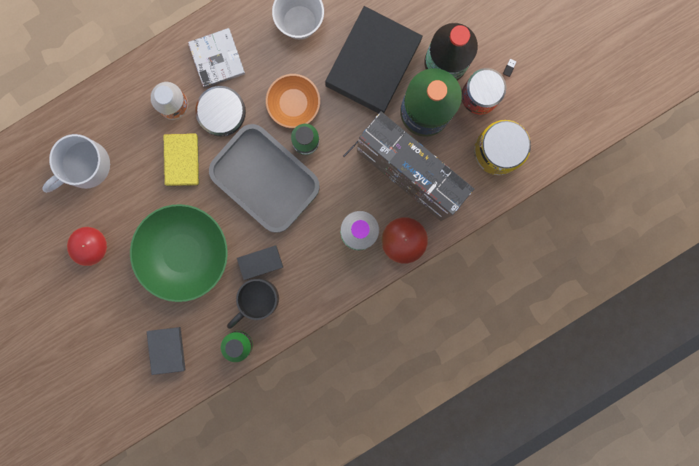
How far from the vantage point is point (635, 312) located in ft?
9.620

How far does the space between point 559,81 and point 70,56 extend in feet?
4.072

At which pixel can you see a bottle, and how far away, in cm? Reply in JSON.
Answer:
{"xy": [169, 100], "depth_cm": 249.3}

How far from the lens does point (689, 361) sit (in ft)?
11.085

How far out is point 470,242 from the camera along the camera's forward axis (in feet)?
11.093

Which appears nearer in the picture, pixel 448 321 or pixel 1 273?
pixel 1 273

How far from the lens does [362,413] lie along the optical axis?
3.369 m

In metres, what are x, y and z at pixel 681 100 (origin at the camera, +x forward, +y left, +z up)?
(2.645, -0.580, 0.232)

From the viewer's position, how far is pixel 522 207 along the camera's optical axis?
338.4 cm

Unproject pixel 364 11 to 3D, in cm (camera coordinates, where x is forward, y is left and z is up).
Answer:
(257.1, -2.5, 37.6)

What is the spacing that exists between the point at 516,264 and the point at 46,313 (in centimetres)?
117.4

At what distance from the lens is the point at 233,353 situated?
8.261 feet

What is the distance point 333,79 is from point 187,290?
44.0 cm

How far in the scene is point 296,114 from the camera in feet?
8.644

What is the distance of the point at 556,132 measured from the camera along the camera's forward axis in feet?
8.667

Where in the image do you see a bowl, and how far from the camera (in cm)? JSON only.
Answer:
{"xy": [293, 100], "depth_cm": 263.5}

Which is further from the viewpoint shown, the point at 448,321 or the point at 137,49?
the point at 448,321

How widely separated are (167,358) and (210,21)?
1.934 ft
